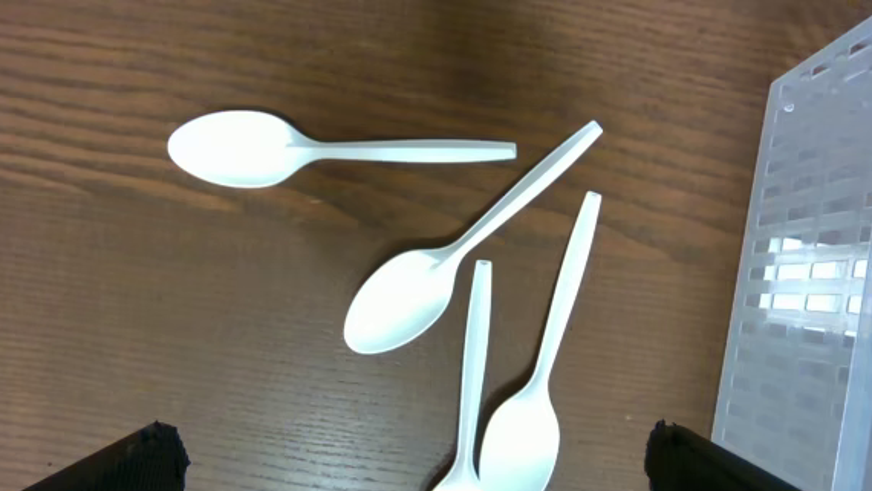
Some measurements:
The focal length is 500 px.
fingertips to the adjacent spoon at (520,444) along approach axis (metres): 0.11
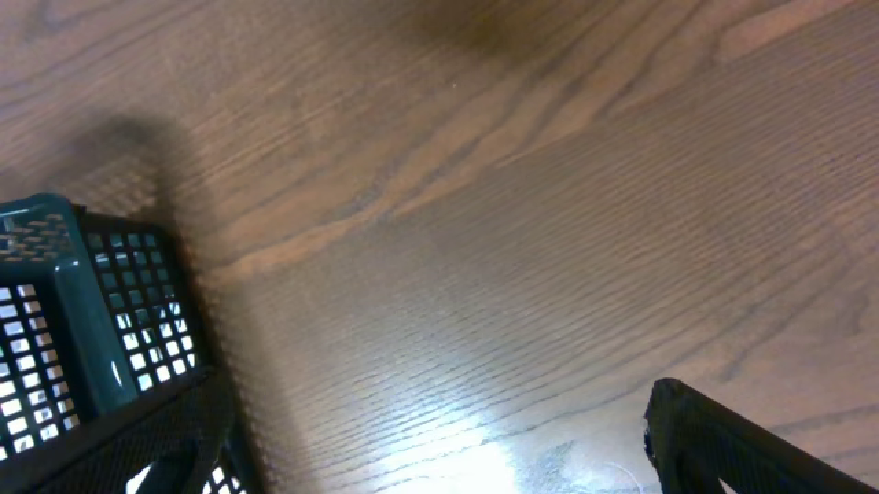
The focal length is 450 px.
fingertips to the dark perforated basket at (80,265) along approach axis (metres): 0.14
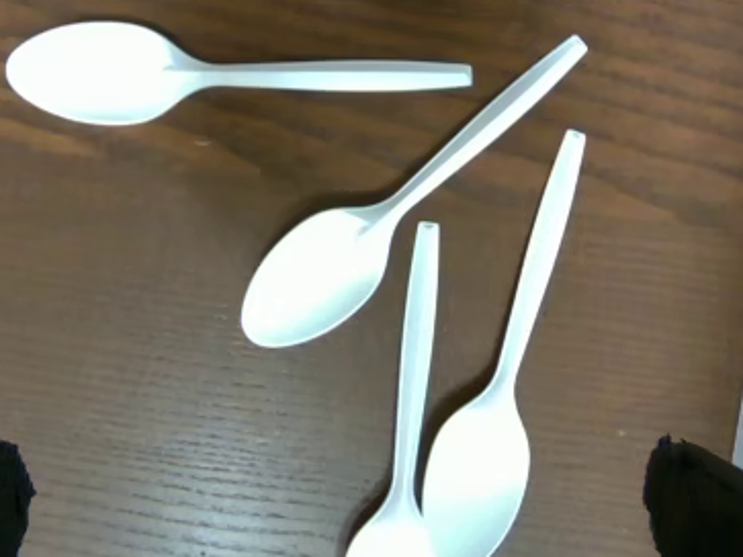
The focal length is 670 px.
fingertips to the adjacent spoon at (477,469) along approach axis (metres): 0.11
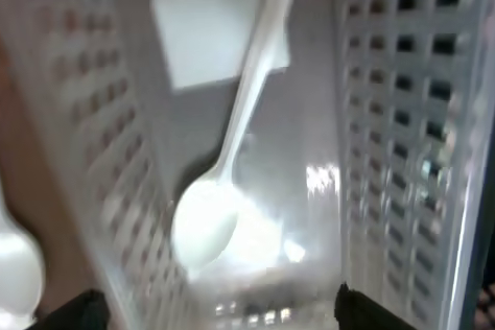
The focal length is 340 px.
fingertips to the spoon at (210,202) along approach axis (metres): 0.10
